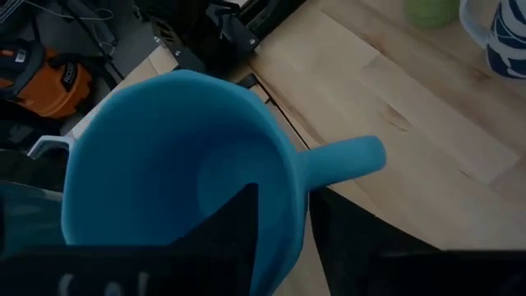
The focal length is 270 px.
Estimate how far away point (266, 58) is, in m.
0.417
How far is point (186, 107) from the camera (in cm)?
11.6
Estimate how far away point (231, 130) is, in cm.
13.7
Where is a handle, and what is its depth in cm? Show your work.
Location: (345, 158)
Edge pixels: (339, 142), (348, 178)
Span in pixels = sqrt((348 - 339)^2 + (178 - 142)^2) = 37 px
Physical span ≈ 1.4 cm
Distance from the camera = focal length * physical span / span in pixels = 270 * 1.4 / 37 = 10.2 cm
